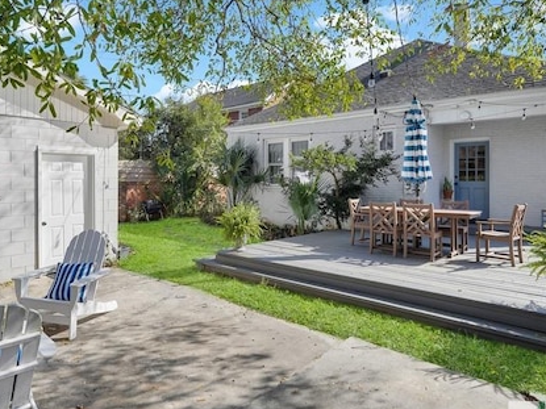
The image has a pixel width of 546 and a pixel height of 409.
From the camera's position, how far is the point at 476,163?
1177cm

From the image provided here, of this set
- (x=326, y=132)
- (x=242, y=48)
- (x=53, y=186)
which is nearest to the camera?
(x=242, y=48)

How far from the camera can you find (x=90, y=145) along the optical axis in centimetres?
798

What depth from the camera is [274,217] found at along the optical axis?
46.8 ft

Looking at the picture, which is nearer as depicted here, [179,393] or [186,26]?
[179,393]

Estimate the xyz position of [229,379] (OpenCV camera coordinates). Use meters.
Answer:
(-0.43, 1.64, 3.94)

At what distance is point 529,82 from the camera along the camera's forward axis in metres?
10.00

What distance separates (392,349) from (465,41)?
4.32 metres

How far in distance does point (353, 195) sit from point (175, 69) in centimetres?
810

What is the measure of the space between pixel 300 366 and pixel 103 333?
7.92 ft

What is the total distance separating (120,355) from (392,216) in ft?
18.2

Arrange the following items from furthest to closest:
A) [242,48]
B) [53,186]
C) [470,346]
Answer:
[53,186] > [242,48] > [470,346]

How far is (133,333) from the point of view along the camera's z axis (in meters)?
4.92

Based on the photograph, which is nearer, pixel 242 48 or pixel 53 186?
pixel 242 48

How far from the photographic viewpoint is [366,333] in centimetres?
513

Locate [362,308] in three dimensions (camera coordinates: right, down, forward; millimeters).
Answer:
(1217, 1441, 6060)

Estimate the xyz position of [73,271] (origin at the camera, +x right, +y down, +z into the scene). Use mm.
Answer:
(-2700, 902, 5281)

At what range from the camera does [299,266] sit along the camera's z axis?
721cm

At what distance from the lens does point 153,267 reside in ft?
26.7

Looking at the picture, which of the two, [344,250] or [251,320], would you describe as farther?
[344,250]

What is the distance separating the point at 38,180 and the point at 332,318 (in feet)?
18.6

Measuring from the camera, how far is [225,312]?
5789 millimetres

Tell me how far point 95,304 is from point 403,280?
4394 mm
